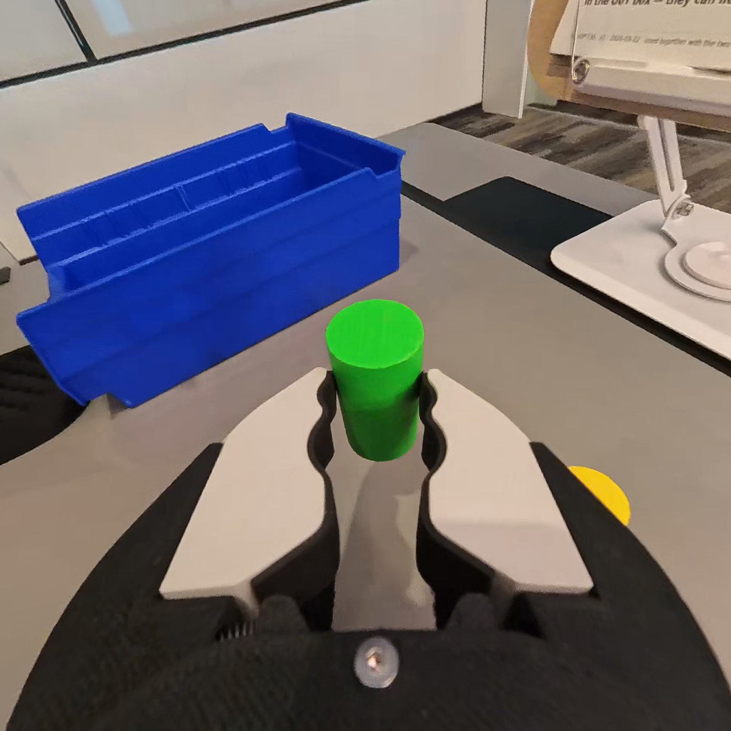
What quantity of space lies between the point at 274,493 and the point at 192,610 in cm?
2.5

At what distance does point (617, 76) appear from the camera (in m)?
0.223

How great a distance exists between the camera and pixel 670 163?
0.983 feet

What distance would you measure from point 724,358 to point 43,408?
0.487 m

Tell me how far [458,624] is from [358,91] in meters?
3.235

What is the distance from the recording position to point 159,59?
220.7cm

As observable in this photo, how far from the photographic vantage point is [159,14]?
2162mm

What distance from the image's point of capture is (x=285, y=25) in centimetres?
237.6

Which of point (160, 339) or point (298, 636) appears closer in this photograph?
point (298, 636)

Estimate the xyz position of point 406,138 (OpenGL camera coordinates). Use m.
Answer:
(0.070, 0.357, -0.648)

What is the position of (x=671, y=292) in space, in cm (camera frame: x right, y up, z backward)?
(23.6, 5.3, -28.9)

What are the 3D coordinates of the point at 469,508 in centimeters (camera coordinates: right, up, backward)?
(2.1, -2.9, -7.4)

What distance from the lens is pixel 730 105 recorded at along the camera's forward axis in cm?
18.3

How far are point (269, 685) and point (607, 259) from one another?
386 millimetres

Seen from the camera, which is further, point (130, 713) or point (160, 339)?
point (160, 339)

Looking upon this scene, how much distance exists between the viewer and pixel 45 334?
242 mm

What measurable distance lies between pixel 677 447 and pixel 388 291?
0.810 feet

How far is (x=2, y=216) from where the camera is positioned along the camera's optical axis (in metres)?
2.222

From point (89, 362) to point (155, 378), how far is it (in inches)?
1.79

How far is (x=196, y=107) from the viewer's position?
93.42 inches
